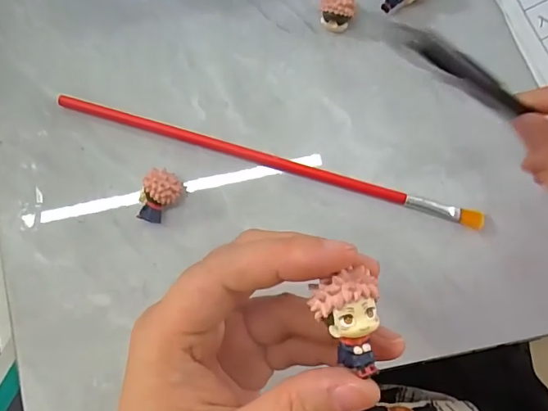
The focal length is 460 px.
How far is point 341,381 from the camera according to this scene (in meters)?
0.130

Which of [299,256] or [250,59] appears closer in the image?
[299,256]

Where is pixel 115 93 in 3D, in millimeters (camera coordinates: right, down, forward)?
(-94, -66, 272)

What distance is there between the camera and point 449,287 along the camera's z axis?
0.257 m

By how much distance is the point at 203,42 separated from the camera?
0.898ft

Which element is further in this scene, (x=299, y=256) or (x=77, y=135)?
(x=77, y=135)

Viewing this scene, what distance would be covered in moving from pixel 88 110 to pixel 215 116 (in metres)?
0.075

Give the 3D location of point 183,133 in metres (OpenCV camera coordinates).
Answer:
(-0.053, -0.042, 0.269)

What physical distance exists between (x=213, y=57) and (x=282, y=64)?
0.134 ft

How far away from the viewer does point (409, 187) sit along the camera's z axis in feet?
0.873

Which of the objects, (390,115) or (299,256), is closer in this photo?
(299,256)

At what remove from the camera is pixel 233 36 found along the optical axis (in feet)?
0.898

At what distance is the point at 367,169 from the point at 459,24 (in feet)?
0.337

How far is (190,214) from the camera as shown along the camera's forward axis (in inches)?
10.38

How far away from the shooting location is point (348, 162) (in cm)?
26.8

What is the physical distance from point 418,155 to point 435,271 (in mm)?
66

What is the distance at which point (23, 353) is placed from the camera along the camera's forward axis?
0.853 feet

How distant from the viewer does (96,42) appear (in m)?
0.276

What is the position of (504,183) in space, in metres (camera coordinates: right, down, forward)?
(0.130, -0.012, 0.260)

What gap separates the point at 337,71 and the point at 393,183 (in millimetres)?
73

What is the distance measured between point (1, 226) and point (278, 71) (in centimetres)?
18.4
